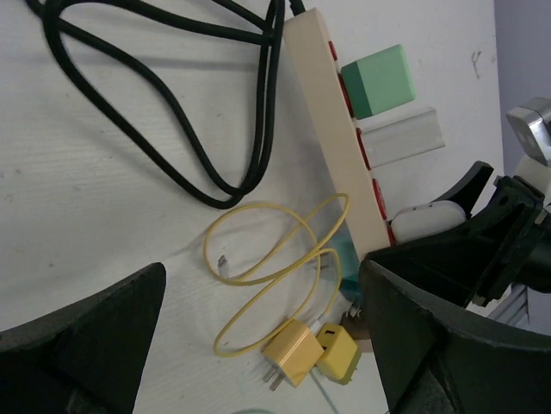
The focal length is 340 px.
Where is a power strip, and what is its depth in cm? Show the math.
Position in the image: (306, 38)
Endpoints: (319, 139), (355, 127)
Span in pixels = sqrt((355 - 319)^2 + (139 - 127)^2) = 38 px
True span ≈ 2.8 cm
Distance = focal length * true span / span in pixels = 340 * 2.8 / 38 = 25.1 cm
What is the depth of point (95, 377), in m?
0.09
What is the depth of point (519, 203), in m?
0.22
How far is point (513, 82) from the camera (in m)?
0.64
